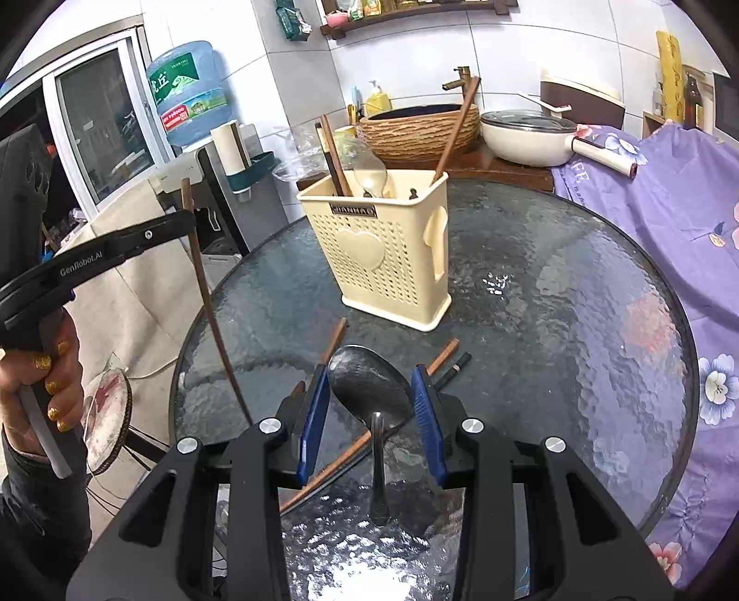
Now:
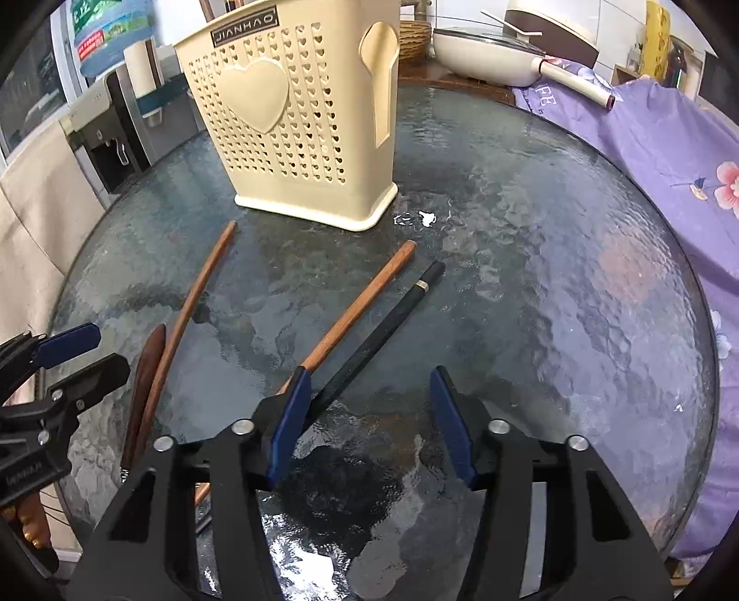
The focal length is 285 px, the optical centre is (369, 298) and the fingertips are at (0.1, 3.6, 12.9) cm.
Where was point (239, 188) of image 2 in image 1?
[346, 293]
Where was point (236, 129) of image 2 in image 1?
[348, 262]
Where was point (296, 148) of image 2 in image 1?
[388, 282]
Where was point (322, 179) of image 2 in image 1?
[404, 301]
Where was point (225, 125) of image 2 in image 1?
[340, 258]
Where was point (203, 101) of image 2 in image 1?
[324, 240]
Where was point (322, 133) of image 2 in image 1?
[404, 278]
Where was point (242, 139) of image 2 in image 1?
[352, 268]
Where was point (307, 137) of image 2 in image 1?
[395, 278]
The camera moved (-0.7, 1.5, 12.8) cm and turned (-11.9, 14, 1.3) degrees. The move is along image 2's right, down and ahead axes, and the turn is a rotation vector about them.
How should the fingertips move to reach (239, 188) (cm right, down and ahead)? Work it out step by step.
In image 1: (346, 293)
Lens distortion: too large to triangulate
Depth ~ 20.8 cm
Right of the camera ~ -10.9 cm
Down from the camera ~ -9.2 cm
Offset = (right, down, depth) - fingertips = (-10.9, -9.2, 20.8) - (0.1, 3.6, 12.9) = (-11.0, -12.8, 7.9) cm
If I closed now, would that point be between the fingertips? no
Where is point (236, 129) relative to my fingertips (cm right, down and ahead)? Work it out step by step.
In image 1: (348, 262)
Lens distortion: too large to triangulate
Depth ~ 15.2 cm
Right of the camera ~ -9.0 cm
Down from the camera ~ -11.4 cm
Offset = (right, down, depth) - fingertips = (-9.0, -11.4, 15.2) - (0.1, 3.6, 12.9) = (-9.1, -15.0, 2.3) cm
If I closed now, would that point be between the fingertips? no
